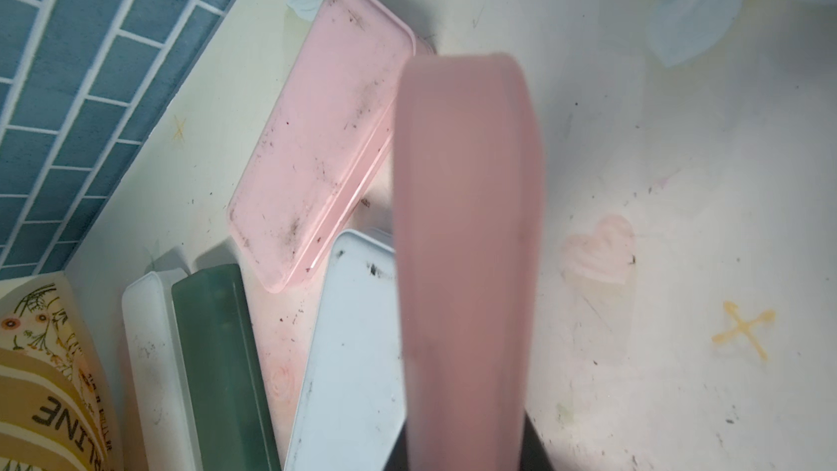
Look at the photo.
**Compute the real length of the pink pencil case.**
20.0 cm.

